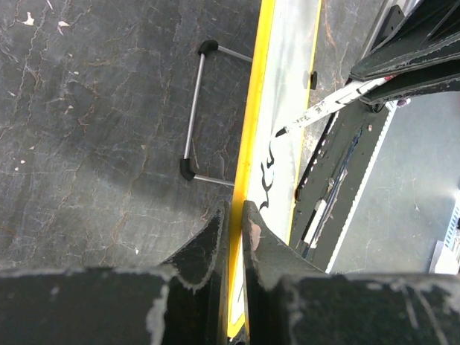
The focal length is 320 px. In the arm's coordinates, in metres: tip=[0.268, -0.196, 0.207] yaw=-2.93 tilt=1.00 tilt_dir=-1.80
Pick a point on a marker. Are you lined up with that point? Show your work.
Marker: at (354, 88)
Spot straight below the gripper: (125, 184)
Offset right in the image ≈ 0.073 m
Offset up in the image ≈ 0.061 m
Image right, in the arm's axes = (cos(yaw), sin(yaw)) = (cos(-2.93), sin(-2.93)) = (-0.978, -0.210)
Image up, in the arm's axes = (-sin(yaw), cos(yaw)) = (0.210, -0.978)
Move = offset right × image right + offset up × image up = 0.073 × (-0.978, -0.210) + 0.061 × (0.210, -0.978) = (-0.059, -0.075) m
Goal = tip + move = (0.268, -0.196) + (-0.059, -0.075) = (0.209, -0.271) m
Length of the move = √((-0.059)² + (-0.075)²) = 0.095 m
Lined up (within 0.02 m)? 0.095 ≥ 0.02, so no
